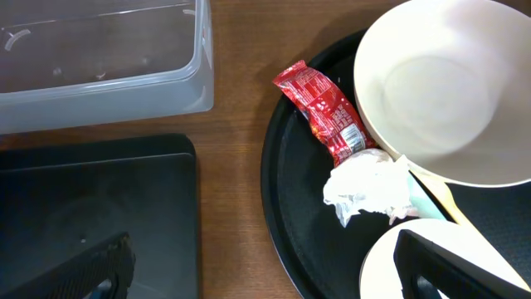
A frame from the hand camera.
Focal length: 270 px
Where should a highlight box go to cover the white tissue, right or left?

Right.

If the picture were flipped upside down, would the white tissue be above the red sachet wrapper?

Yes.

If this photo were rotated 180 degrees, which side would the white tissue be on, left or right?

Left.

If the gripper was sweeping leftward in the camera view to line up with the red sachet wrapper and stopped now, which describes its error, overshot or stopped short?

Overshot.

